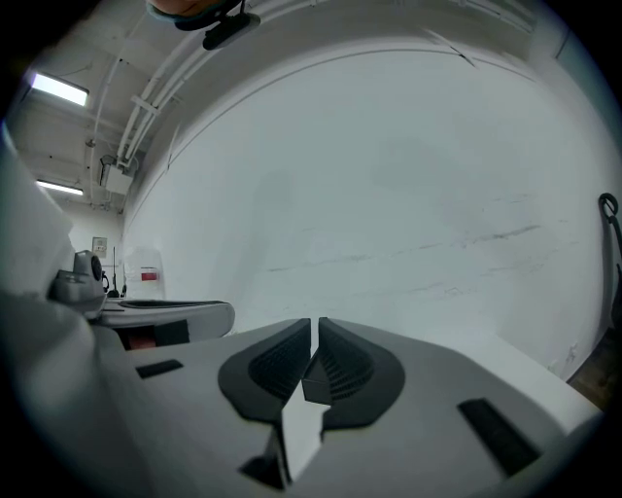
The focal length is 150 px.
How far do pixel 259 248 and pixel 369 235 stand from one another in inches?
14.02

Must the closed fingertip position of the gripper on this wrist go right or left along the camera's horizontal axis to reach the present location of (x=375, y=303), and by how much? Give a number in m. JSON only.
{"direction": "right", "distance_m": 0.174}

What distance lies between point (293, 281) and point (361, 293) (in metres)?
0.204

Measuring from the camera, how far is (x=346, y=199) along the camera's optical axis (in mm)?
403

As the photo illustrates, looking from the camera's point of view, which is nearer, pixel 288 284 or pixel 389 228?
pixel 389 228

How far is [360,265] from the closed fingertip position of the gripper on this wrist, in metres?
0.306

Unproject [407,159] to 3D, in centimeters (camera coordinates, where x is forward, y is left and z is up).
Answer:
(34.9, -27.6, 25.8)

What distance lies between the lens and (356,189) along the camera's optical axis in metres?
0.396

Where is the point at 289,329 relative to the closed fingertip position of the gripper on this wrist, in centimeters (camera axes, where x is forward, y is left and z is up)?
(-1.8, 0.9, -0.1)

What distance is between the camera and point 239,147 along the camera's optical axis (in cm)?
57.9

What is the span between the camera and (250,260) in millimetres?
504

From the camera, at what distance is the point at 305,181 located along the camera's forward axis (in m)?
0.449

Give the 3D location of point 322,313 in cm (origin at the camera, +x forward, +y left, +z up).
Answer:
(40.9, -2.6, -19.5)

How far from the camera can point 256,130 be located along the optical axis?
0.554 meters

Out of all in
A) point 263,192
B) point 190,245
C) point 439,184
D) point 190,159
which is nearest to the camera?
point 439,184

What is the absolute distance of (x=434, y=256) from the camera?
12.52 inches

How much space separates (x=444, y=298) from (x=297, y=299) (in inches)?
16.44

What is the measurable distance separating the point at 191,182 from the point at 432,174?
1.168m

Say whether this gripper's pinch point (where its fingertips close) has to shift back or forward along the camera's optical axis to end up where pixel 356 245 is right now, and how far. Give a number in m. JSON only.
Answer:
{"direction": "forward", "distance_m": 0.282}

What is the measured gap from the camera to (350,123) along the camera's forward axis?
0.412 m

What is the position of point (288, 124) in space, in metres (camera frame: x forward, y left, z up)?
(0.496, 0.103, 0.506)

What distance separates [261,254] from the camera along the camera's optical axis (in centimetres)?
48.8

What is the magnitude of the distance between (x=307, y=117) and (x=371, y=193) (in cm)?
41.6

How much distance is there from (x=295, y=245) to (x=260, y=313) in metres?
0.277

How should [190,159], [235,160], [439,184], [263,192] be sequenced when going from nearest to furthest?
[439,184]
[263,192]
[235,160]
[190,159]

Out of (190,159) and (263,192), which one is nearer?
(263,192)

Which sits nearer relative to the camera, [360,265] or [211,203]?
[360,265]
